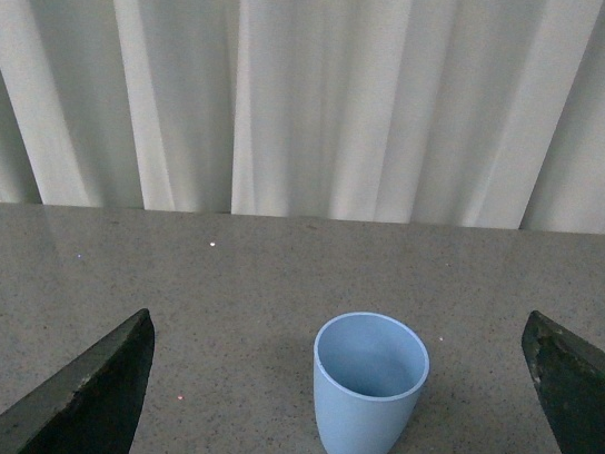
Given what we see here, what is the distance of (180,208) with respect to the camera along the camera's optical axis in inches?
26.00

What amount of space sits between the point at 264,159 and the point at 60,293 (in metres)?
0.302

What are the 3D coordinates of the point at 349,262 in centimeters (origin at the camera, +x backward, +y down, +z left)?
(-57.9, 4.6, -6.1)

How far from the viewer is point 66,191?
0.656 m

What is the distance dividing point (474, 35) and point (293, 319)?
1.305ft

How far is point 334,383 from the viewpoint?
0.287 metres

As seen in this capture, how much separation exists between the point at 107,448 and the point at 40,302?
48.6cm

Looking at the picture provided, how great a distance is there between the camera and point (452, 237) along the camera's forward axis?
0.642 m

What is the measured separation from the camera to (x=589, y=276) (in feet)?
1.903

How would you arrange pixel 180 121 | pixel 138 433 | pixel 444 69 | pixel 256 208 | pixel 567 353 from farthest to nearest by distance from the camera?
pixel 256 208 → pixel 180 121 → pixel 444 69 → pixel 138 433 → pixel 567 353

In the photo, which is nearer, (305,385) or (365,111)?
(305,385)

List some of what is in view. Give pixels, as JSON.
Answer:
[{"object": "blue cup", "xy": [370, 387]}]

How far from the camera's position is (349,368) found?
36.4cm

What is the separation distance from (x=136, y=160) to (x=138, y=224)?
0.094m

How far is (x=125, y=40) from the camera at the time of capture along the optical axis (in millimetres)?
520

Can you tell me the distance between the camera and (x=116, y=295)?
50.2 centimetres

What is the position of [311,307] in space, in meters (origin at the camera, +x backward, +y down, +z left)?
(-0.500, 0.091, -0.010)

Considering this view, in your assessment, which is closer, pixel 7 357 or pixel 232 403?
pixel 232 403
